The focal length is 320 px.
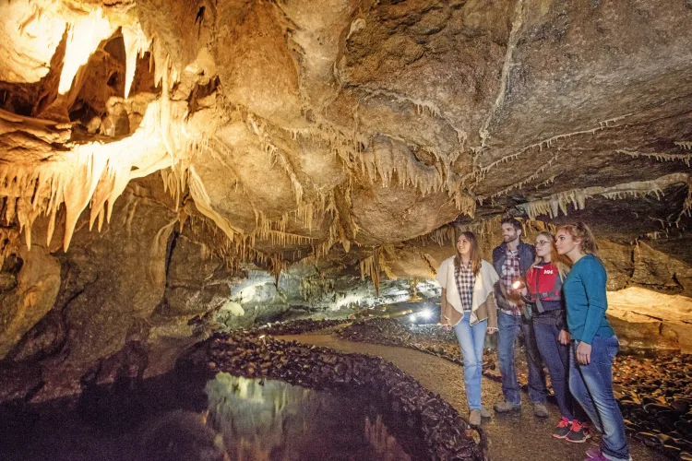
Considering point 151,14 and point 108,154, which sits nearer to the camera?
point 151,14

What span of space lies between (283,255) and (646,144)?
26.2 ft

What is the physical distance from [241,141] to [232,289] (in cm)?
742

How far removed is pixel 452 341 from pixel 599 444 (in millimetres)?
6979

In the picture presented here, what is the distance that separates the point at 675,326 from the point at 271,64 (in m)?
11.3

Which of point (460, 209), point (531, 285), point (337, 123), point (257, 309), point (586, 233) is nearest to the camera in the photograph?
point (586, 233)

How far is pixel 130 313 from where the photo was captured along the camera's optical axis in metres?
7.51

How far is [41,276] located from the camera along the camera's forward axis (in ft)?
19.9

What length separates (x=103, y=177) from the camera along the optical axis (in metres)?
4.83

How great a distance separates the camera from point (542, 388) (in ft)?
12.9

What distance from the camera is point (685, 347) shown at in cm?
815

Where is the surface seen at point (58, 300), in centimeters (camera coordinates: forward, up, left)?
(654, -142, 586)

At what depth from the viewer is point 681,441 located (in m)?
3.31

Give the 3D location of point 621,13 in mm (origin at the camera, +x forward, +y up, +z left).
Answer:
(2873, 1944, -2464)

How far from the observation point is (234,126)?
4.80 m

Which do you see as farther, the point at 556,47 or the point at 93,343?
the point at 93,343

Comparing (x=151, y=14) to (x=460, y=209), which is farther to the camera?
(x=460, y=209)

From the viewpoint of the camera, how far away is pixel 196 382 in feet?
25.1

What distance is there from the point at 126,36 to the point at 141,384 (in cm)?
729

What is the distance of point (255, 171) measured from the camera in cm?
558

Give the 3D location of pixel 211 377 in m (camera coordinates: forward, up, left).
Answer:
(8.05, -3.69, 3.36)

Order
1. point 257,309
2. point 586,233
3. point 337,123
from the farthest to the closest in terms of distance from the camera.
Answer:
1. point 257,309
2. point 337,123
3. point 586,233

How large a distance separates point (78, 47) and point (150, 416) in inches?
234
